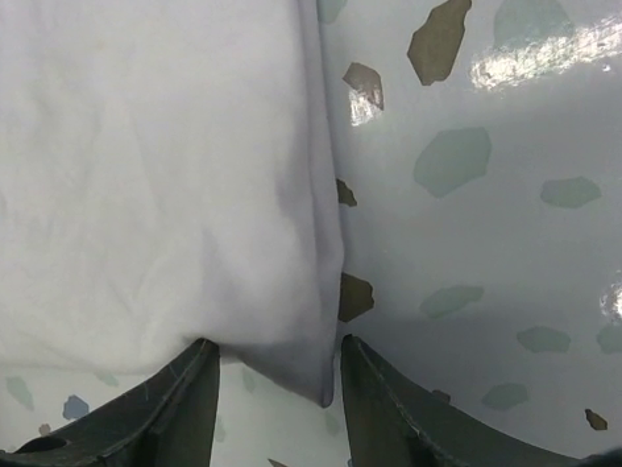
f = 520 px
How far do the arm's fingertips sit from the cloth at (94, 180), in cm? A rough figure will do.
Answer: The cloth at (94, 180) is 8 centimeters away.
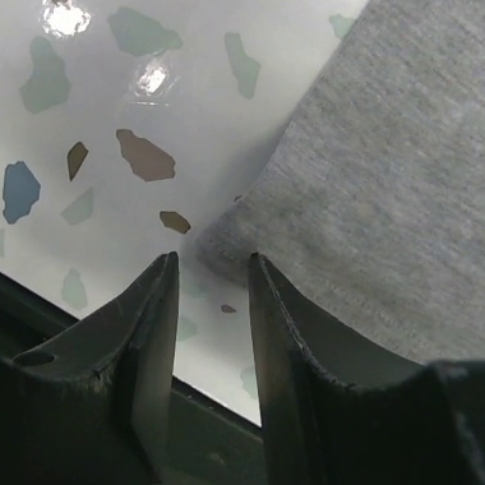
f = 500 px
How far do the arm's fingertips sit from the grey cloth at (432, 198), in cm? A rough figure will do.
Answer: The grey cloth at (432, 198) is 7 centimeters away.
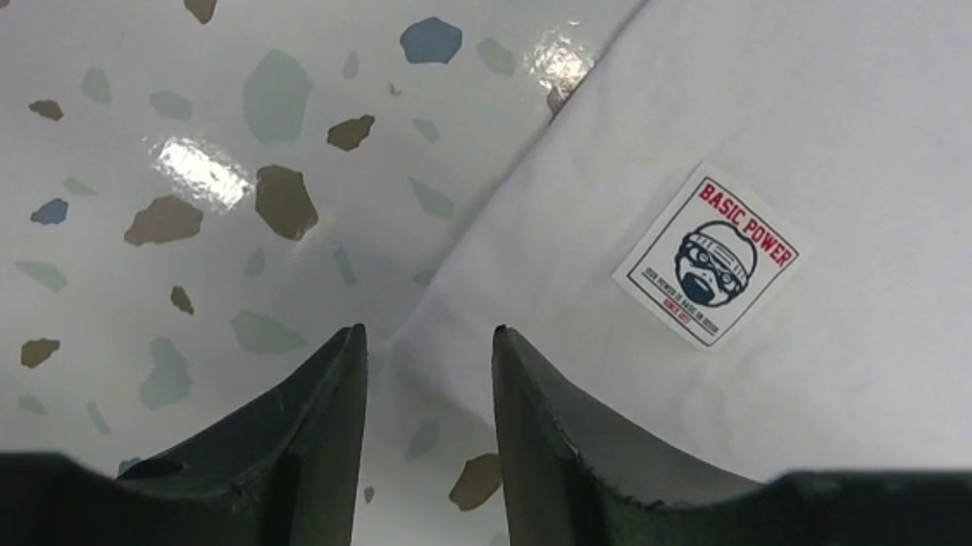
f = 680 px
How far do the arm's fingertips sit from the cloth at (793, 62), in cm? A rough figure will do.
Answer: The cloth at (793, 62) is 12 centimeters away.
